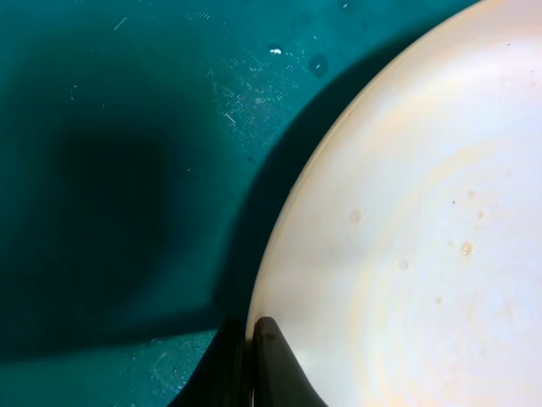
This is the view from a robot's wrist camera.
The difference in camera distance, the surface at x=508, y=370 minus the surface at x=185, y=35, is 42 millimeters.
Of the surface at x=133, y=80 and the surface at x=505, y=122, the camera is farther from the surface at x=505, y=122.
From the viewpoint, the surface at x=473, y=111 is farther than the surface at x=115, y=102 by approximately 22 millimeters.
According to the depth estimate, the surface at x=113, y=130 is 86 millimeters from the camera.
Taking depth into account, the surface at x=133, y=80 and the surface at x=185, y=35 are 16 millimeters apart.
